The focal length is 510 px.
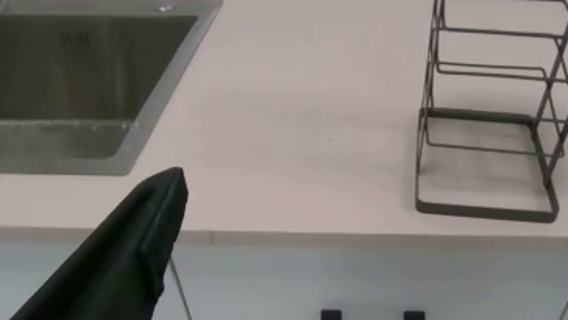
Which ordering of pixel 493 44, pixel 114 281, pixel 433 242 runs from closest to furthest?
pixel 114 281, pixel 433 242, pixel 493 44

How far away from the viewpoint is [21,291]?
0.518 m

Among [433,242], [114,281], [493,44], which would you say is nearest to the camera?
[114,281]

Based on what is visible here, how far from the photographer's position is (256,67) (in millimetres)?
655

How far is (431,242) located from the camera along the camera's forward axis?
40.3 centimetres

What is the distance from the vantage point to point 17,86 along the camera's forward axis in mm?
895

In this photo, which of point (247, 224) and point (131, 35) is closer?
point (247, 224)

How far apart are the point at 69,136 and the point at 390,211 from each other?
64.6 cm

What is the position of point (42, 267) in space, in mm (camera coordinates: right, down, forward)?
(-216, 99, 488)

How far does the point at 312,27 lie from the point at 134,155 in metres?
0.349

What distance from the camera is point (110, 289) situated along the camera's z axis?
0.092 metres

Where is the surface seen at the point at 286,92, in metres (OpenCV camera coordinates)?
(0.005, -0.075, 0.599)

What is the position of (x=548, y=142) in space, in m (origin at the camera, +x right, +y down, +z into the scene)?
(0.263, -0.018, 0.487)

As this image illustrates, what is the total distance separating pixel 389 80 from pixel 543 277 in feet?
0.944

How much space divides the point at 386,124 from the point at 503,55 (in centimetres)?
23.5

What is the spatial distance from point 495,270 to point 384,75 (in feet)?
0.916

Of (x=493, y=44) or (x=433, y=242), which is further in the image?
(x=493, y=44)

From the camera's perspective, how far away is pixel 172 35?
0.811 metres

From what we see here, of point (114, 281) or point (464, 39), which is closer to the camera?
point (114, 281)

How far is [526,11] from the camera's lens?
0.766 m

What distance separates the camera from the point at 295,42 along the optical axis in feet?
2.318

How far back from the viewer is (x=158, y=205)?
115 mm

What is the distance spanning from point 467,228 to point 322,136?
181 mm
